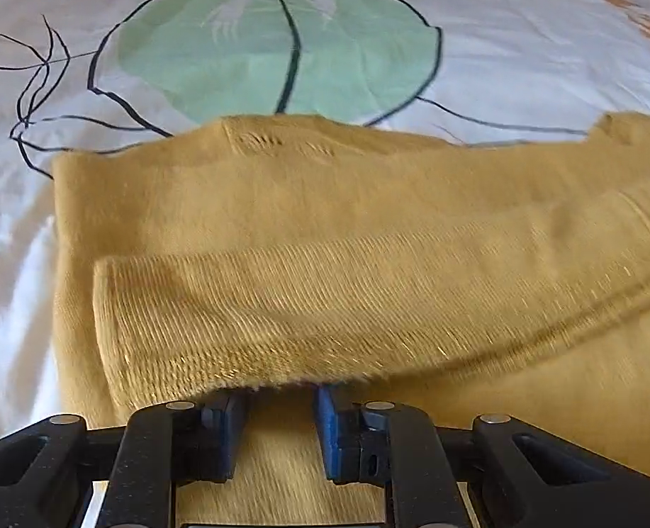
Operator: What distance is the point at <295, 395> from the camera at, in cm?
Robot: 14.4
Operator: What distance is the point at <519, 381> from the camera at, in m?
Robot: 0.155
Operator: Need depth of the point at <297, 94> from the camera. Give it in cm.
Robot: 27.8
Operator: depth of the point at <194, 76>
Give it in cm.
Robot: 28.1
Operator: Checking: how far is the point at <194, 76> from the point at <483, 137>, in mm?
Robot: 164
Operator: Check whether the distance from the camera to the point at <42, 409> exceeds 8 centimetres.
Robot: yes
